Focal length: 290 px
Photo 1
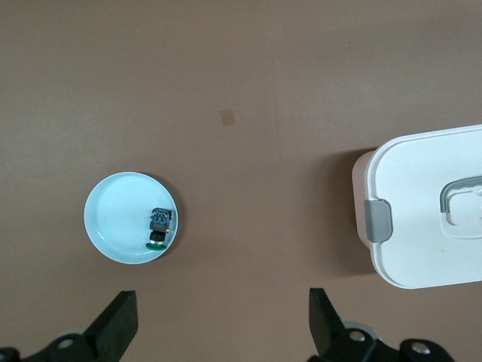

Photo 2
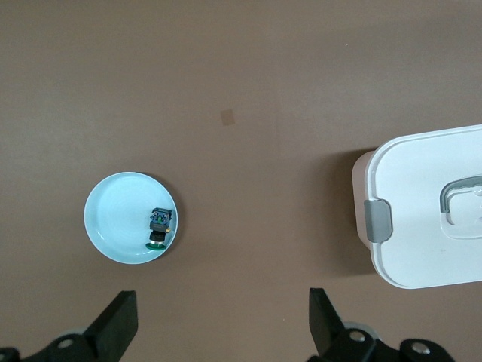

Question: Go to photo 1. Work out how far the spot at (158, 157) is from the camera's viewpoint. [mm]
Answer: 576

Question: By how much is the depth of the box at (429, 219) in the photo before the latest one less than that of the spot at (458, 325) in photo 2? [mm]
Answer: 181

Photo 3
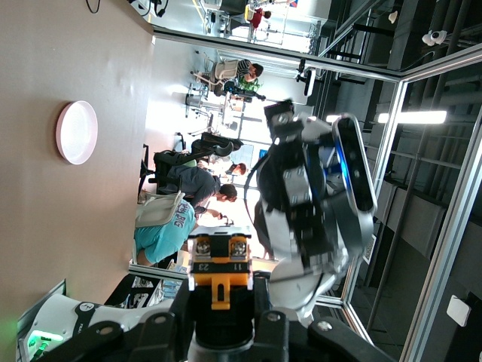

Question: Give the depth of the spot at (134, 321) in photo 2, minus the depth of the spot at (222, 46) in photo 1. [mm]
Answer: -406

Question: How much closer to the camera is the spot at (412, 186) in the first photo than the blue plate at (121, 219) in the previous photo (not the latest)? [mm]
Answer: 160

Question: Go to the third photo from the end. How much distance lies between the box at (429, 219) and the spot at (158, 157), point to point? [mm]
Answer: 479

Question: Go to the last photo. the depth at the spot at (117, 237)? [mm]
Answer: 1328

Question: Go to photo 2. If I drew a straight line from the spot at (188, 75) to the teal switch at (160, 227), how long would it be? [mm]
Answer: 297

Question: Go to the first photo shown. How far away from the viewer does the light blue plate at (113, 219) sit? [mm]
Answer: 588

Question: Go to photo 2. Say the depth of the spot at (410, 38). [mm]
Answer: 551

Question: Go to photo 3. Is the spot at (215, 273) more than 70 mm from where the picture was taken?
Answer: Yes.

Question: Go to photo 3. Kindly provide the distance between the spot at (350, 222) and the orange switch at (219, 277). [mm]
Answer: 160

